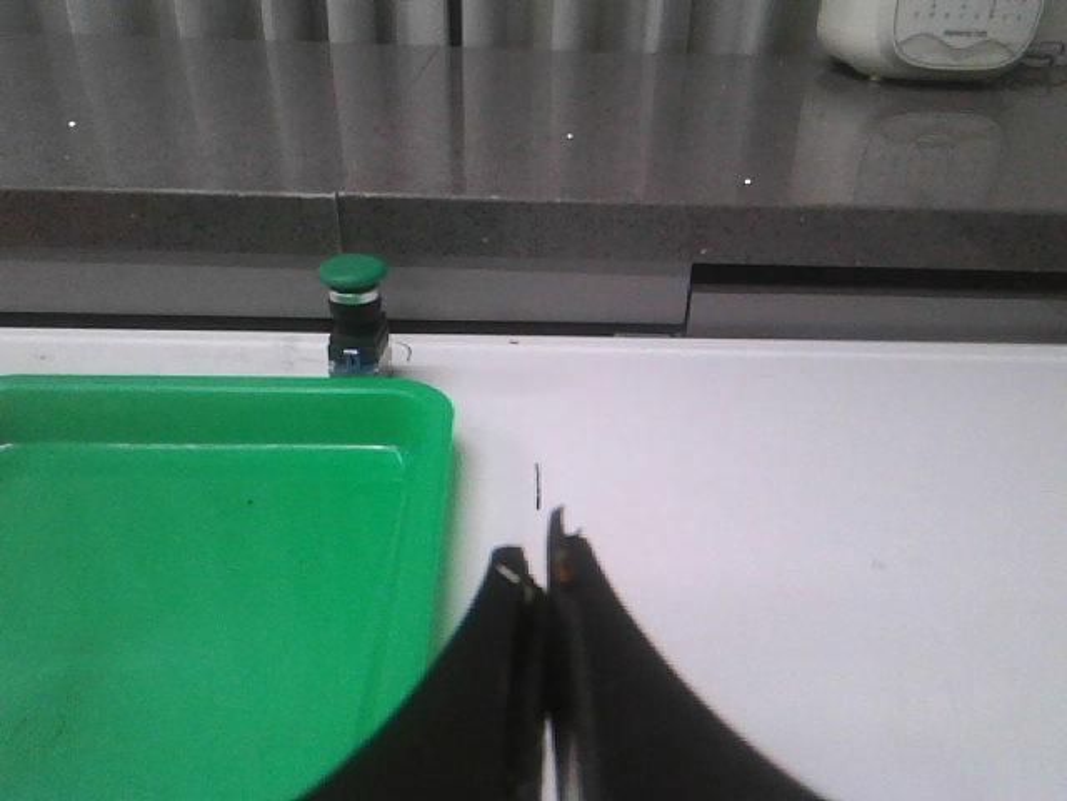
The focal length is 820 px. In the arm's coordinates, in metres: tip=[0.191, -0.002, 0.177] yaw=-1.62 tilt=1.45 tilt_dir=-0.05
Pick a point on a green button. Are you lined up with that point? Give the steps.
Green button: at (350, 271)
Where the gripper would land, going straight down: below the image
Gap right in the image ≈ -0.102 m
Gap up in the image ≈ 0.336 m
Image right, in the arm's axes = (cos(yaw), sin(yaw)) = (cos(-1.62), sin(-1.62)) = (-0.049, -0.999)
Image up, in the arm's axes = (-sin(yaw), cos(yaw)) = (0.999, -0.049)
Move = gap right × image right + gap up × image up = -0.102 × (-0.049, -0.999) + 0.336 × (0.999, -0.049) = (0.341, 0.085) m
Goal = tip + move = (0.191, -0.002) + (0.341, 0.085) = (0.532, 0.083) m
Distance to move = √(0.341² + 0.085²) = 0.351 m
Lined up (within 0.02 m)? 0.351 ≥ 0.02, so no
